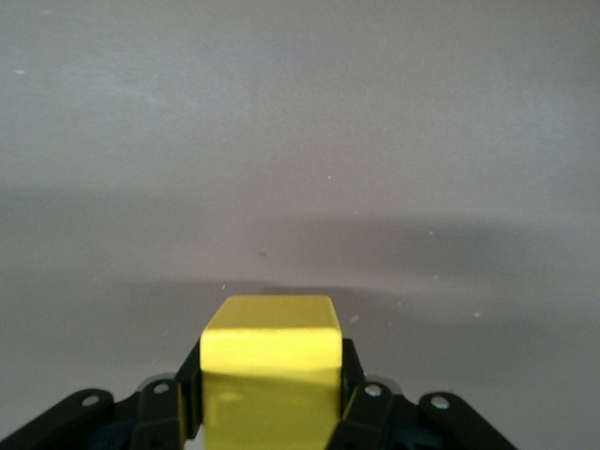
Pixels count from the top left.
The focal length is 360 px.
Prompt: I'd like the distance from the camera to the block near (272, 361). Measure in cm. Tell me briefly.
Response: Around 12.8 centimetres.

Prompt: Is the camera closer to point (419, 419) than to point (224, 225)? (yes/no)
Response: Yes.

Prompt: Measure the block near (272, 361) to point (506, 329), straight line. Measure in cm. Answer in a sentence.
Response: It's about 16.4 centimetres.

Prompt: Point (506, 329): more than 9 centimetres from the lens or not? (yes/no)
Response: Yes.

Prompt: What's the 3D distance point (476, 282) to point (27, 334) (cm)? Tell me briefly.
Response: Roughly 27.8 centimetres in a straight line.

Prompt: Is it more than 17 centimetres from the camera to point (136, 432)? (yes/no)
Response: No.

